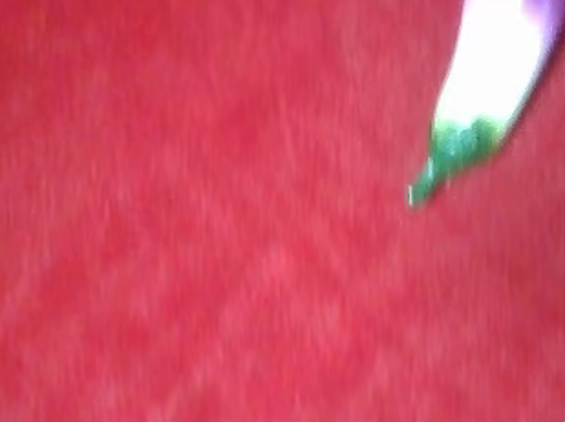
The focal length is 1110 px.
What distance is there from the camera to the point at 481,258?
0.44 metres

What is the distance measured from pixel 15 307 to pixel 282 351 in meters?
0.11

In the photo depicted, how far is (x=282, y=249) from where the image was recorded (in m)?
0.44

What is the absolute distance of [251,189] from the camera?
442 millimetres

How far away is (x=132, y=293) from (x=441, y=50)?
0.517 feet

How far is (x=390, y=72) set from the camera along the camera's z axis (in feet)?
1.47

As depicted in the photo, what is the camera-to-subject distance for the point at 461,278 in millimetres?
444

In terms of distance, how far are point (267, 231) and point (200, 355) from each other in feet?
0.18

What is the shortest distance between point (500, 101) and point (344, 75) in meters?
0.06

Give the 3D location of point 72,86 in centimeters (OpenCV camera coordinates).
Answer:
(-8.3, -4.9, 44.3)

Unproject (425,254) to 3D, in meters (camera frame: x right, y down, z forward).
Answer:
(0.057, 0.018, 0.444)

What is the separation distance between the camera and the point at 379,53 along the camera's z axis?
44.8cm

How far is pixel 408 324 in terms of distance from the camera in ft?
1.45

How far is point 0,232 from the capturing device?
0.44 meters

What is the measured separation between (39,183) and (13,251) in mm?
28

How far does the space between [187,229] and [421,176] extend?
0.10 meters

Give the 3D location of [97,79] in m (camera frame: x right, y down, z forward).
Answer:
(-0.073, -0.052, 0.443)

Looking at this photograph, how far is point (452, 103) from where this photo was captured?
0.42 meters
